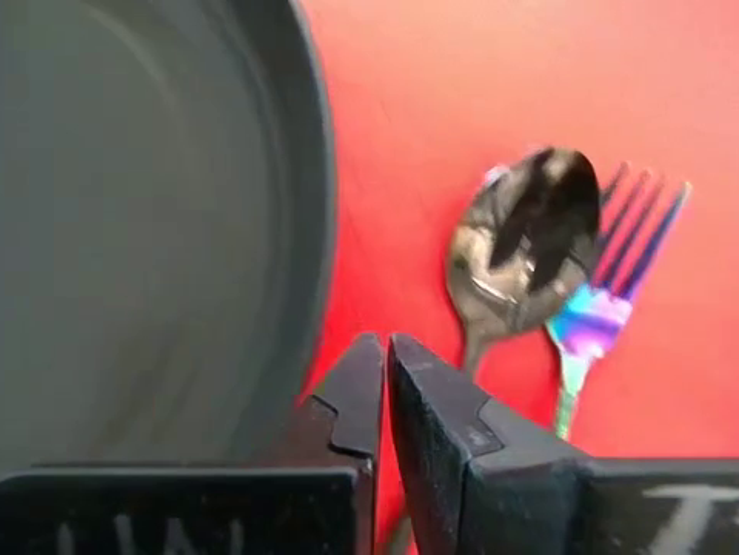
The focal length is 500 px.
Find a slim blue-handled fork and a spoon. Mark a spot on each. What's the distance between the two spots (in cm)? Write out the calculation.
Slim blue-handled fork: at (587, 324), depth ≈ 14.7 cm
Spoon: at (522, 247), depth ≈ 13.8 cm
Offset across the image ≈ 3.2 cm
Depth offset = 14.7 - 13.8 = 0.9 cm
Straight-line distance = √(offset across the image² + depth offset²) = √(3.2² + 0.9²) = 3.3 cm
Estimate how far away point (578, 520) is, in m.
0.036
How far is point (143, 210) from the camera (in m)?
0.149
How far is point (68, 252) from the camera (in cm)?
14.8
